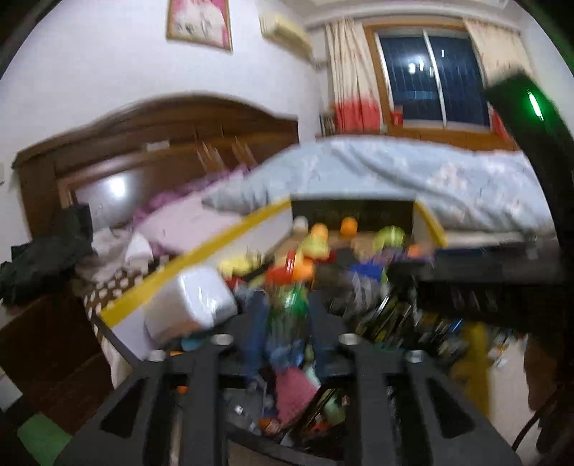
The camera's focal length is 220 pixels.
**How far does point (136, 114) lie from the point of view of this shot (centimeters)? Digits only.**
70.7

**need distance point (342, 302) to point (341, 90)
[centimeters] Digits only.**
268.4

**If I drew a straight line from point (136, 114) to point (133, 329), how long would it be (centimeters)? Digits only.**
98.7

**What's the camera's distance to point (291, 340) (centimeters)? Digits only.**
14.6

**From point (291, 340), how far is point (457, 139) (centimeters)? Digits only.**
248.4

**Checking: how far is point (341, 90) from my camera right now (centimeters)? Digits only.**
206.8

**quick q: point (342, 302) under 8.5cm from the cam?**
no

